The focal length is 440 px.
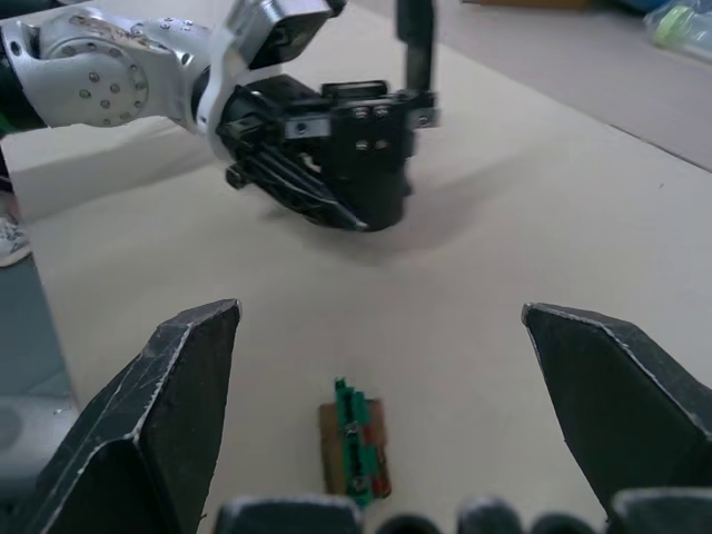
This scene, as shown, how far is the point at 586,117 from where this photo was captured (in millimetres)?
345

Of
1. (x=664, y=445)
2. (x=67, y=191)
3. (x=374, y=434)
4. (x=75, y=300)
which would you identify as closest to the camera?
(x=664, y=445)

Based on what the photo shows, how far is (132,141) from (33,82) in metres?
0.086

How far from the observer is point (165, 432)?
63 millimetres

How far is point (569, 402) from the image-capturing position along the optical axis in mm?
85

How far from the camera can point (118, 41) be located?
249 millimetres

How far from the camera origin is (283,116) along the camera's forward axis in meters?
0.224

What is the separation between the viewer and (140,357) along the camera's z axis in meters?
0.069

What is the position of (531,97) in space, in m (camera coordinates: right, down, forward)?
(0.148, -0.140, 0.366)

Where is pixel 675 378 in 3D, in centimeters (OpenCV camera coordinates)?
(4.8, 1.7, 6.5)

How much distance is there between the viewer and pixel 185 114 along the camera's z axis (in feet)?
0.922

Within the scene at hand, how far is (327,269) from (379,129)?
76 mm

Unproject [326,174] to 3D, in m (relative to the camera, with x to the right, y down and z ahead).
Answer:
(-0.016, -0.047, 0.229)

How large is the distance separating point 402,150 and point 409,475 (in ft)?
0.486

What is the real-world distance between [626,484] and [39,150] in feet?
1.299

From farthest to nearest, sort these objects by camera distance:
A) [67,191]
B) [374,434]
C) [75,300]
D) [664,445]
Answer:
[67,191] → [75,300] → [374,434] → [664,445]

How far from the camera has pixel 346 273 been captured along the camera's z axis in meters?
0.230

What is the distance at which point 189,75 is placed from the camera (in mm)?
265

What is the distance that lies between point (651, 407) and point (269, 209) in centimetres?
23.1

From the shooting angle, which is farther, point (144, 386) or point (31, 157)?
point (31, 157)

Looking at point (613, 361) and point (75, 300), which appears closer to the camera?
point (613, 361)

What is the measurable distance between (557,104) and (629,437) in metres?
0.355

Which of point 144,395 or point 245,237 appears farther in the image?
point 245,237
